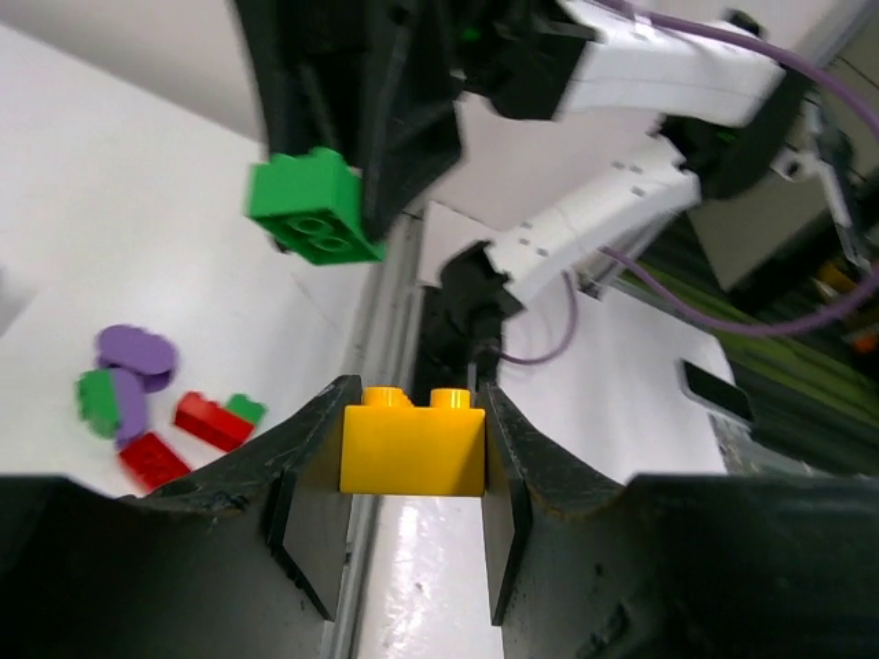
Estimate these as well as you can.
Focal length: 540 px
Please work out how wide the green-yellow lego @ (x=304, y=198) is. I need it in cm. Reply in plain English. 3.6 centimetres, roughly.
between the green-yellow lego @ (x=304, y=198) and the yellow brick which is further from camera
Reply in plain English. The green-yellow lego is deeper.
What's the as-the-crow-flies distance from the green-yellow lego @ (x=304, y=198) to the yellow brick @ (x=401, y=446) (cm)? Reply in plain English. About 9.3 centimetres apart.
